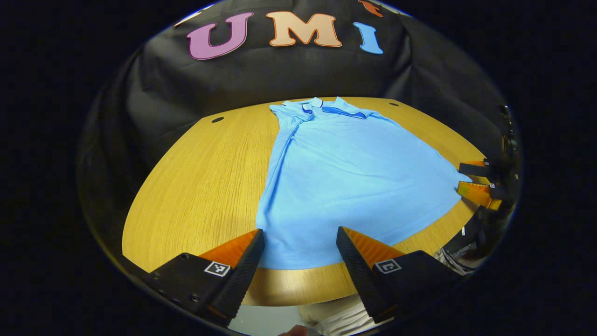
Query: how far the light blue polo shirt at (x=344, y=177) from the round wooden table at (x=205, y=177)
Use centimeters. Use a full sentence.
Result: Taking depth into account, the light blue polo shirt at (x=344, y=177) and the round wooden table at (x=205, y=177) are 24.5 cm apart.
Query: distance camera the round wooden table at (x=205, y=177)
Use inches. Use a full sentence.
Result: The round wooden table at (x=205, y=177) has a depth from the camera of 9.6 in.
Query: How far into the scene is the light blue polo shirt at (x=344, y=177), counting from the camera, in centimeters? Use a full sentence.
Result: The light blue polo shirt at (x=344, y=177) is at a depth of 21.4 cm.
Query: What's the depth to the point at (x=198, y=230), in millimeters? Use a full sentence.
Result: From where the picture was taken, the point at (x=198, y=230) is about 156 mm away.
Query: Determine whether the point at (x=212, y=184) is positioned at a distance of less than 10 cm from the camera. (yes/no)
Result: no
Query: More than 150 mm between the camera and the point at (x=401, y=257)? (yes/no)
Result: no
